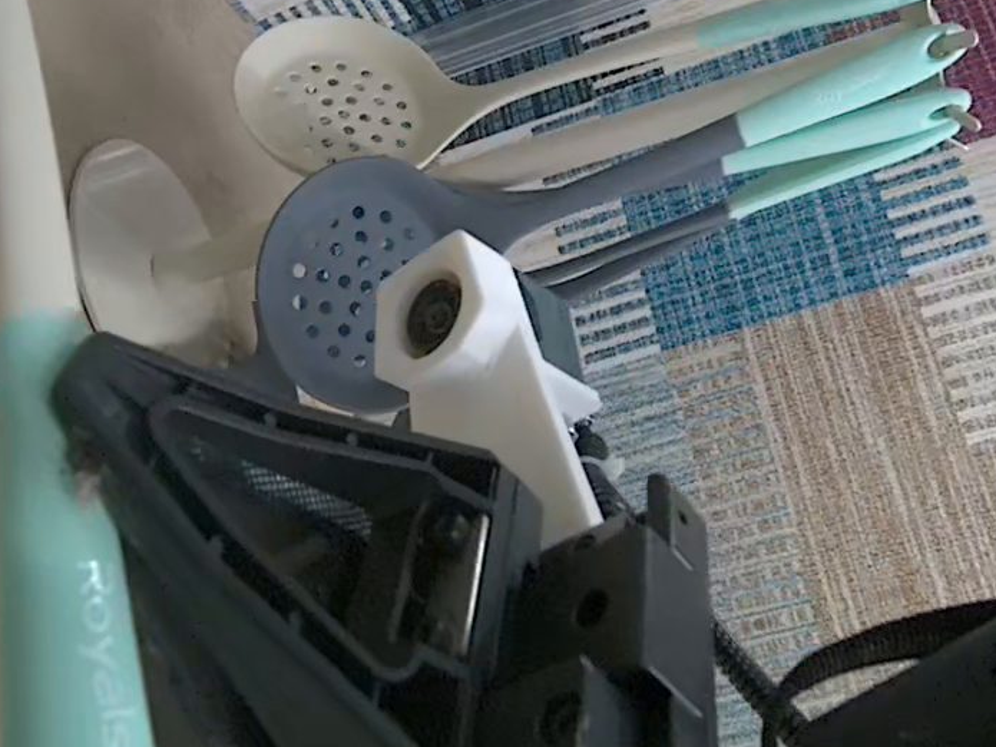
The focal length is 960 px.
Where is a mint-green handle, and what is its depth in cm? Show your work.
Pixel: (830, 169)
Edges: (729, 204), (958, 122)
Apparent size = sqrt((958 - 729)**2 + (204 - 122)**2) = 243 px
True size ~ 10.6 cm
Depth = focal length * true size / apparent size = 960 * 10.6 / 243 = 41.9 cm
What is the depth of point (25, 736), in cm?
11.8
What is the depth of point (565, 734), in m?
0.14
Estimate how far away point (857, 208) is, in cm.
73.2
